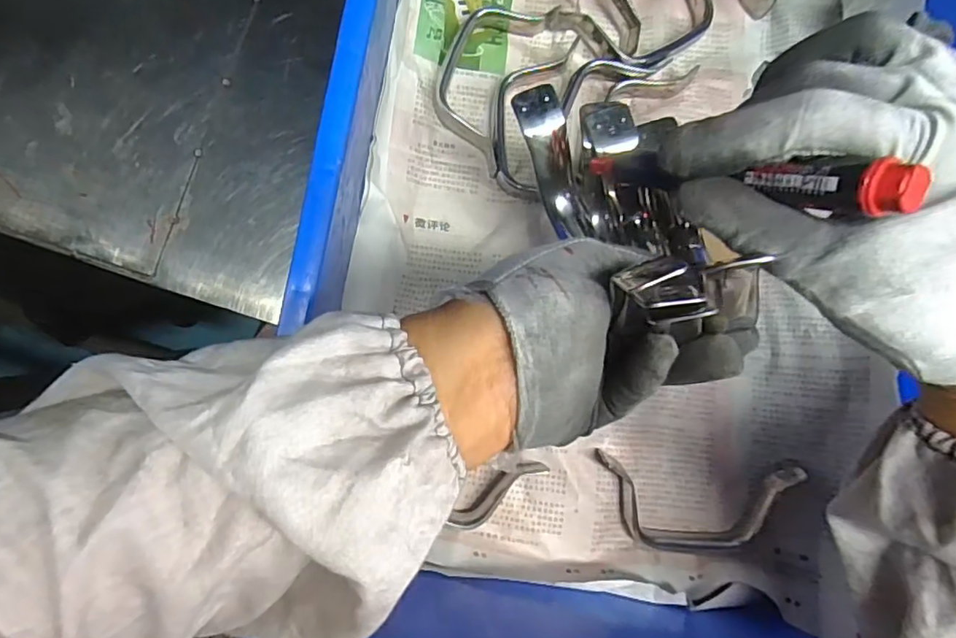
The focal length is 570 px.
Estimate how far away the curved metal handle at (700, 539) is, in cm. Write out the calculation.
Edge pixels: (597, 461), (807, 475)
Physical size ≈ 13.2 cm
Size in pixels = √((807 − 597)² + (475 − 461)²) = 210 px
Distance from the camera = focal length × physical size ÷ size in pixels = 570 × 13.2 ÷ 210 = 35.8 cm
